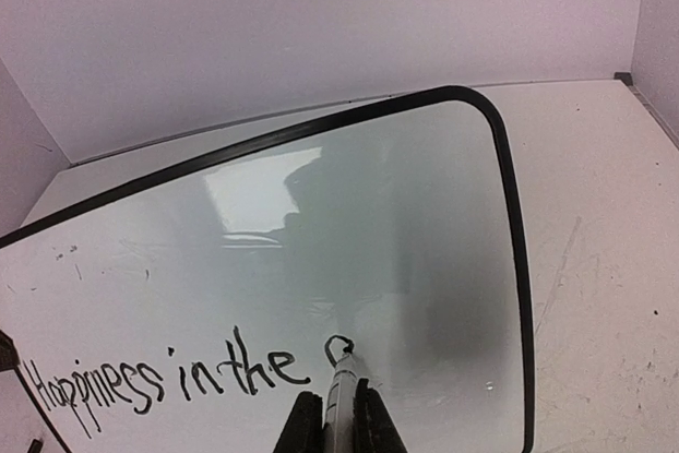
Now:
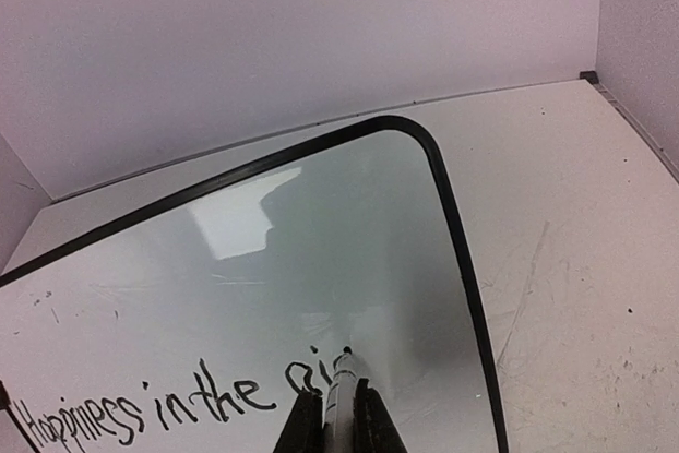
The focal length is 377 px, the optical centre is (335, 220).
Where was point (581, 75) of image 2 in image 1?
[616, 76]
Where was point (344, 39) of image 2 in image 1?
[383, 19]
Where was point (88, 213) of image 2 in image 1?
[108, 177]
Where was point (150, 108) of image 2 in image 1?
[178, 75]
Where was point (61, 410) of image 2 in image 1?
[74, 374]
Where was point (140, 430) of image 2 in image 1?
[158, 399]
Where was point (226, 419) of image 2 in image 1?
[254, 392]
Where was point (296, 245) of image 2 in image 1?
[352, 209]
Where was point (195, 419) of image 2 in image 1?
[221, 390]
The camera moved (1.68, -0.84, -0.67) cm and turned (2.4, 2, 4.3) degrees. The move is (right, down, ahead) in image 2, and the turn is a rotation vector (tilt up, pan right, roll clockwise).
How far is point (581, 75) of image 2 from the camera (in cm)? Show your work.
Match in image 1: (616, 76)
Lens distortion: too large to triangulate
Depth by eye ≈ 48.1 cm
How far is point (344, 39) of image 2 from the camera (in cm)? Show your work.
Match in image 1: (383, 19)
Lens distortion: too large to triangulate
Depth by eye ≈ 49.4 cm
